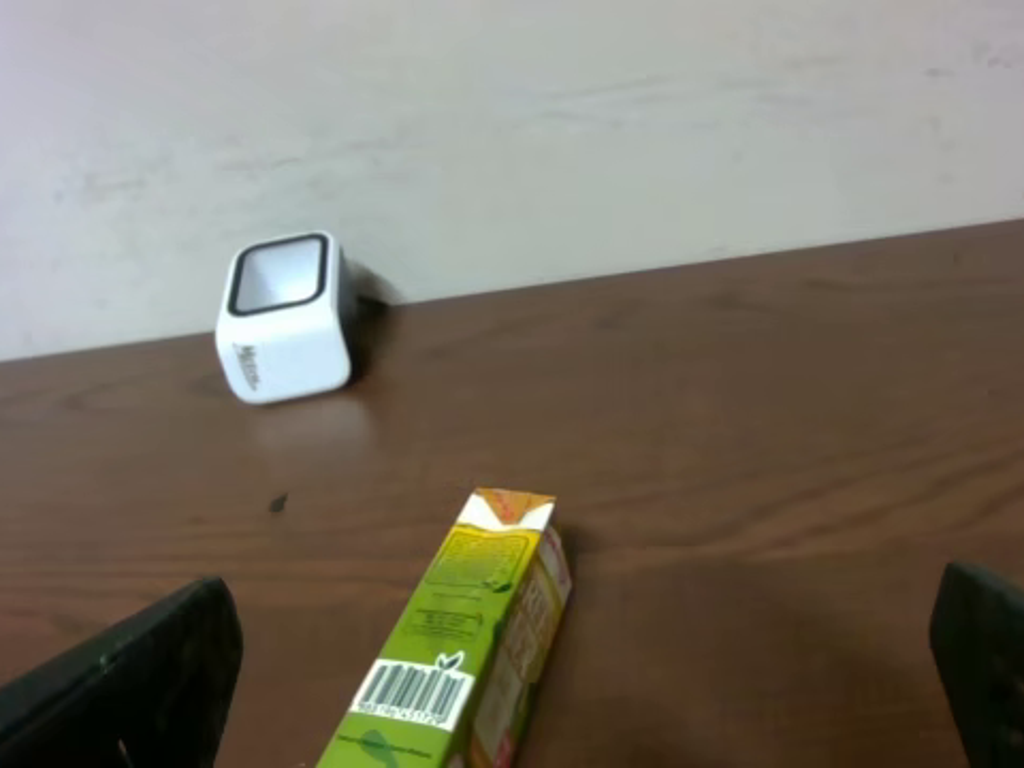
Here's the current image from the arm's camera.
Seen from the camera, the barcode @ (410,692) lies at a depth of 21.8 cm.
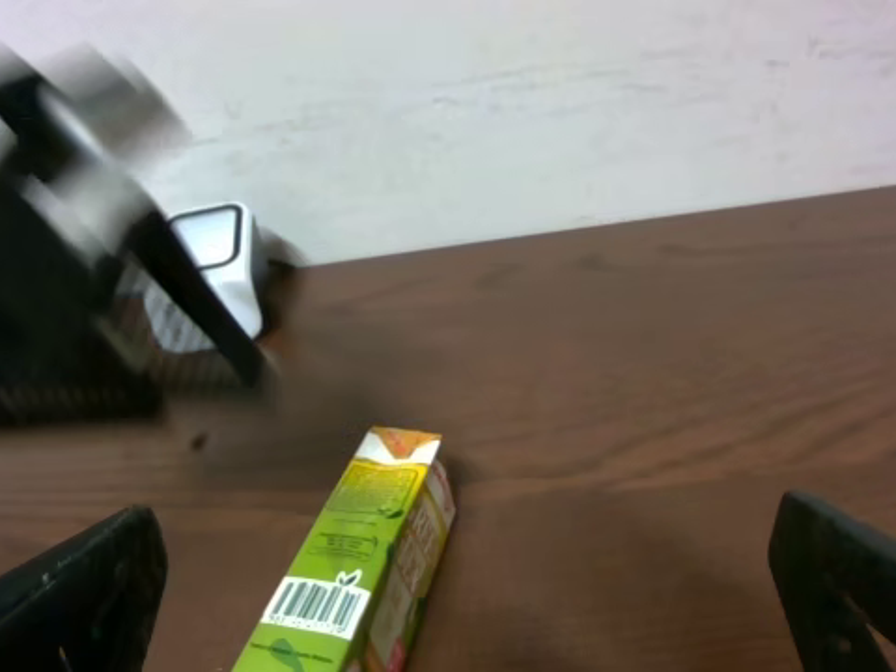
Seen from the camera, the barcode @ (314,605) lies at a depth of 21.8 cm.
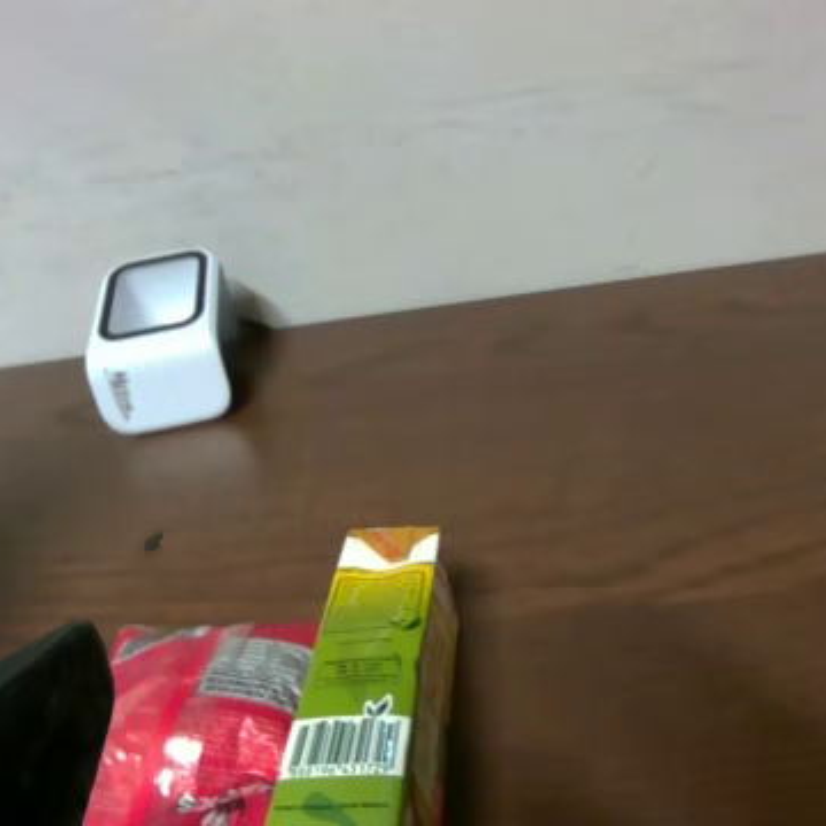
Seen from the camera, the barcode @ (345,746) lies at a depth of 21.5 cm.
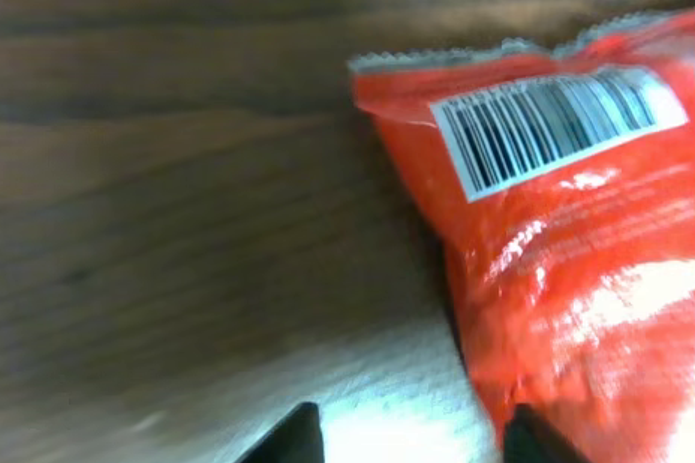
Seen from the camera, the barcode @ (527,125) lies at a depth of 8.5 cm.
